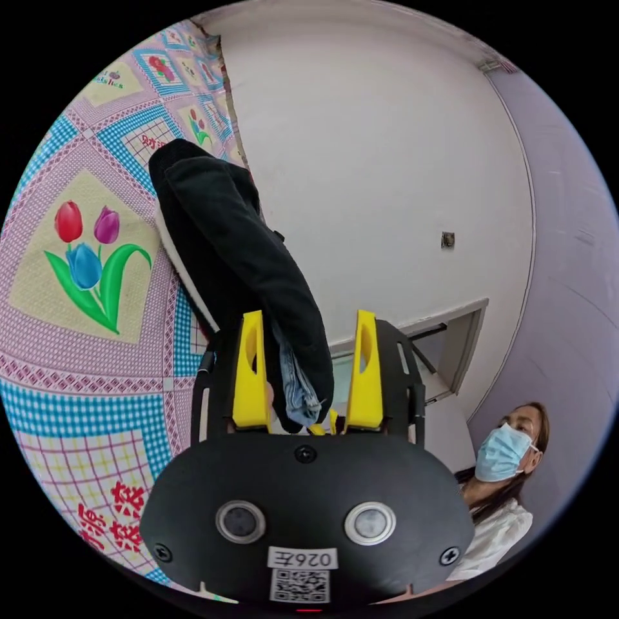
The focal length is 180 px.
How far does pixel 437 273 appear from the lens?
1.02 metres

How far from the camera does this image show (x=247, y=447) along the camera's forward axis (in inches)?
1.83

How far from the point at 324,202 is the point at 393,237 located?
434 millimetres

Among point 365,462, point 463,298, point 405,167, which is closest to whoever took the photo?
point 365,462

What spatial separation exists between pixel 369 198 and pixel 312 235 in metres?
0.37

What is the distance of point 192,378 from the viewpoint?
0.858 feet

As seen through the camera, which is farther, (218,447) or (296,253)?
(296,253)

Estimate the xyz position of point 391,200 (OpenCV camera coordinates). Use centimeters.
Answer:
(43.3, -62.8, 82.2)

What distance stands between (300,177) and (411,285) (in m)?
0.89

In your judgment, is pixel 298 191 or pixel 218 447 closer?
pixel 218 447

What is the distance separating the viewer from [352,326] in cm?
113.6

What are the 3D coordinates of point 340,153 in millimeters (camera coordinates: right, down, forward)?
(141, -825, 704)

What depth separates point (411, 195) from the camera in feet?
2.66

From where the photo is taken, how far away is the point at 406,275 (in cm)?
101.4

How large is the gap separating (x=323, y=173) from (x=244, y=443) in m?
1.03

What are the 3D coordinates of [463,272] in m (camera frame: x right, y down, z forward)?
(1.101, -0.308, 1.023)

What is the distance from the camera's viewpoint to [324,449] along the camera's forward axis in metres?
0.05

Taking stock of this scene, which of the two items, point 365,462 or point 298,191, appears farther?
point 298,191

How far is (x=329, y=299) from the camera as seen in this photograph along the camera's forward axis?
3.448 feet

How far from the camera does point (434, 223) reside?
0.88 m

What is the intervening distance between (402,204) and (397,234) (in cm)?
17.7

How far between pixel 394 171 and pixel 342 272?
26.10 inches

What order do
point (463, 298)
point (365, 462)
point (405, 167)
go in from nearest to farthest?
point (365, 462) → point (405, 167) → point (463, 298)
